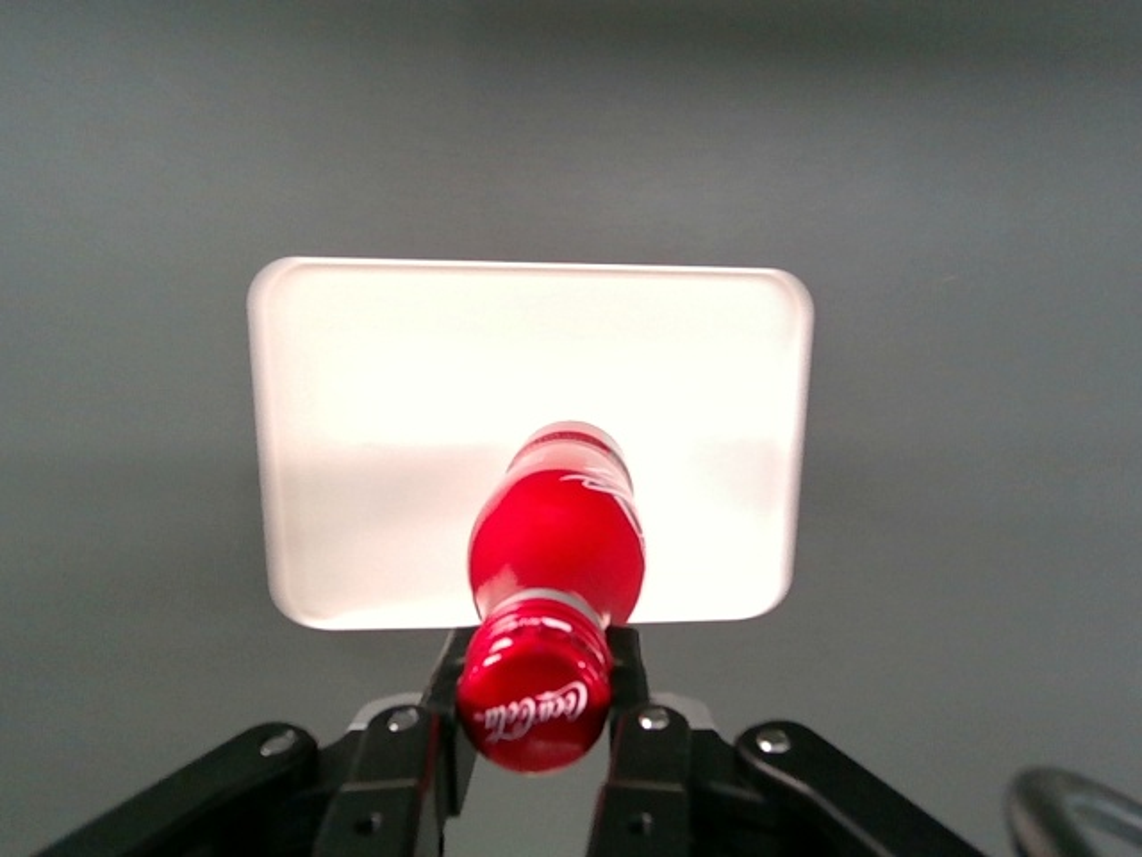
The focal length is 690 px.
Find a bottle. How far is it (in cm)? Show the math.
Pixel: (557, 561)
Endpoints: (473, 590), (634, 604)
Span in the image = sqrt((634 - 473)**2 + (604 - 590)**2) = 162 px
Actual span ~ 4.3 cm
Depth = focal length * actual span / span in the image = 690 * 4.3 / 162 = 18.3 cm
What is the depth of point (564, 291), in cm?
48.0
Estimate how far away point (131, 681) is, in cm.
50.7
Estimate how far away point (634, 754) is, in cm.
10.0
